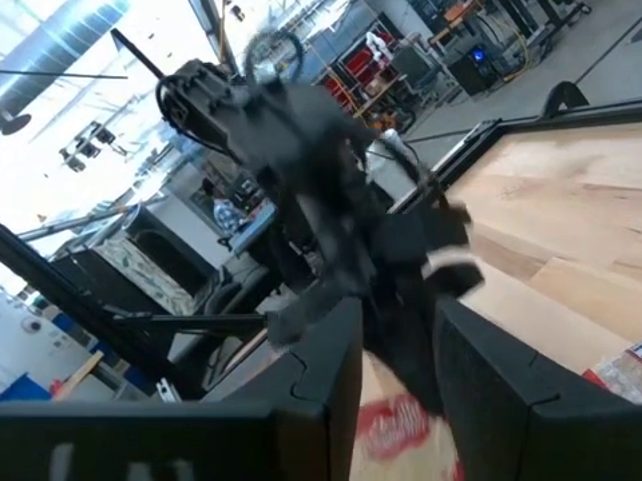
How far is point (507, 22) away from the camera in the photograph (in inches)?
158.11

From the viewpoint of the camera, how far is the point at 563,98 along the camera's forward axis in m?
0.712

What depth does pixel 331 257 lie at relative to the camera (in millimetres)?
295

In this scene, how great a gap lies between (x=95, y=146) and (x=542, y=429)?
512.5 cm

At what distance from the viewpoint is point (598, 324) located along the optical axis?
31.8 centimetres

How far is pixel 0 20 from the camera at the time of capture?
3719 millimetres

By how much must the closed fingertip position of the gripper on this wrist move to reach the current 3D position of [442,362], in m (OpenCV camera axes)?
(0.007, 0.008, -0.016)

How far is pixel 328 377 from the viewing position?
0.065m

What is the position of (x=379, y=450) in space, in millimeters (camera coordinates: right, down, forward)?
(47, 170, 343)

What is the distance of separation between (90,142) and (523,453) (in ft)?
16.831

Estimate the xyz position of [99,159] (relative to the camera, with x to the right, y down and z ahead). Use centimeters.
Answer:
(-224.5, -82.6, 455.9)

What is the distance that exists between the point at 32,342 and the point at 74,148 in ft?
6.203

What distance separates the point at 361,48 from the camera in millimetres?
4729

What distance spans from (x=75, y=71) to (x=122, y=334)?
4.213 metres

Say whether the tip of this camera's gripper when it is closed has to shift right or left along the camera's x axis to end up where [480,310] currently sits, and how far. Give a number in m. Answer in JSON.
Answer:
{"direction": "right", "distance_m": 0.153}

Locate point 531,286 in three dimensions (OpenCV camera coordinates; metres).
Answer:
(0.214, 0.047, 0.419)

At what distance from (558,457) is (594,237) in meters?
0.431

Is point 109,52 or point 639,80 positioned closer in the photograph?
point 639,80

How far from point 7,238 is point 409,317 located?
0.877 m

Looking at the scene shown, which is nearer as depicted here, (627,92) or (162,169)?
(627,92)

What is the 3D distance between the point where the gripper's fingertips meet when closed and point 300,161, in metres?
0.187

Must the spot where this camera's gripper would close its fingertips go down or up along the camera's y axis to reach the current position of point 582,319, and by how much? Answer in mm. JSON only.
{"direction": "down", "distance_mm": 46}

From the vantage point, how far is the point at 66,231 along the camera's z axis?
4574mm

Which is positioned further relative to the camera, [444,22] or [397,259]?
[444,22]

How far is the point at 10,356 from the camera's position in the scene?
3781 mm

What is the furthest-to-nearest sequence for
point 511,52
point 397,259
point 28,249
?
point 511,52
point 28,249
point 397,259

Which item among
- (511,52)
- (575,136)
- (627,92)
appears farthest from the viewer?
(511,52)
